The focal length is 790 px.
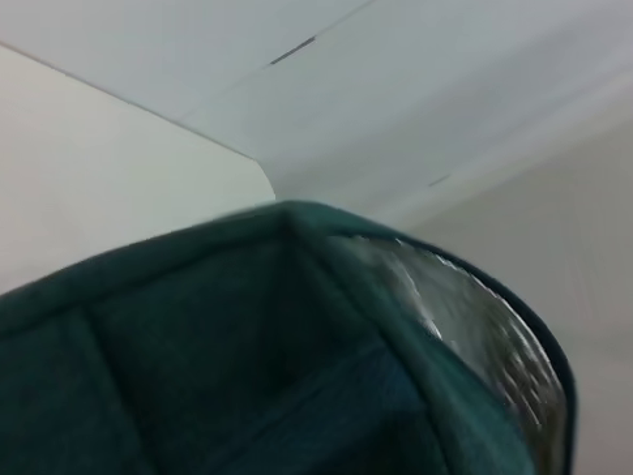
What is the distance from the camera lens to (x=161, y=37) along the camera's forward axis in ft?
1.818

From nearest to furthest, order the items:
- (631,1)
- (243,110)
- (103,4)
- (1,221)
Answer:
(1,221) < (103,4) < (243,110) < (631,1)

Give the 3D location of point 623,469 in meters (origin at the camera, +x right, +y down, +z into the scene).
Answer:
(0.579, 0.438, 1.553)

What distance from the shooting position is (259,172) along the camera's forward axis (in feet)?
2.873

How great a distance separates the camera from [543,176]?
1509mm

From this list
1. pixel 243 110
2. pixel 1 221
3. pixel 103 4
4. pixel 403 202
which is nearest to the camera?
pixel 1 221

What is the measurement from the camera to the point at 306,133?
33.82 inches

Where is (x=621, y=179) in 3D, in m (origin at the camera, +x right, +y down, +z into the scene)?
(0.557, -0.107, 1.483)

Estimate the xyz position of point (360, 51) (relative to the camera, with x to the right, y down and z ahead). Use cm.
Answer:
(4.0, -16.8, 71.4)

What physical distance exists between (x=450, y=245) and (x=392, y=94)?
0.750m

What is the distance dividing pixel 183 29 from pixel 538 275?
1.127m

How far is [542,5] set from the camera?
785 mm

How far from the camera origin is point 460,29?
29.84 inches

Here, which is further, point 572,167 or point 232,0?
point 572,167

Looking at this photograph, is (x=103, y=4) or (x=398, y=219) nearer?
(x=103, y=4)

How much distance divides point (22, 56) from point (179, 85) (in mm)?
147

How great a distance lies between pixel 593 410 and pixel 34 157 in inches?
52.52

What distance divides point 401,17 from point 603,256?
3.185ft

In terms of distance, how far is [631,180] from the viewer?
1.480 meters

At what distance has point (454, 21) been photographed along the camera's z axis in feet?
2.405

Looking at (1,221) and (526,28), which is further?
(526,28)

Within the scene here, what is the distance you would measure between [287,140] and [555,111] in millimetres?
516

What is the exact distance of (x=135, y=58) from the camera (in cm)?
56.6
